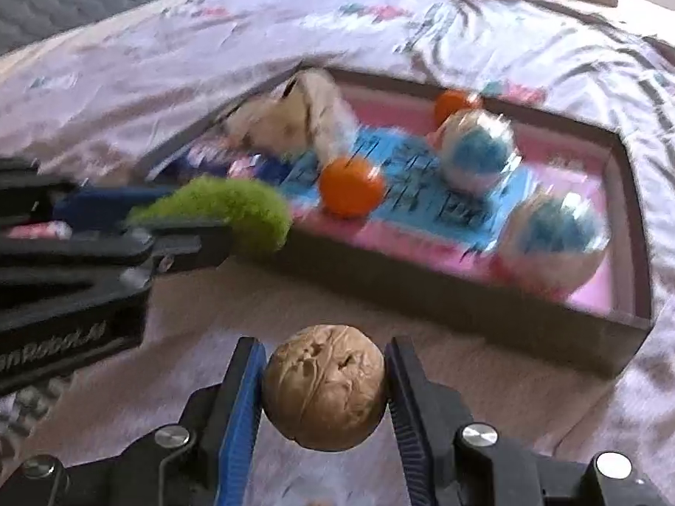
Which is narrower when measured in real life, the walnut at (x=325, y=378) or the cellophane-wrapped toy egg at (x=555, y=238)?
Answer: the walnut
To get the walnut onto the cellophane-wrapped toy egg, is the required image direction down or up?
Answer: up
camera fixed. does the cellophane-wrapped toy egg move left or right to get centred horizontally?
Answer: left
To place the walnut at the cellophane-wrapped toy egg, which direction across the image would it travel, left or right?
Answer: right
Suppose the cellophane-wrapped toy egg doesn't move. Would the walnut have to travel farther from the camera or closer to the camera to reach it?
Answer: farther
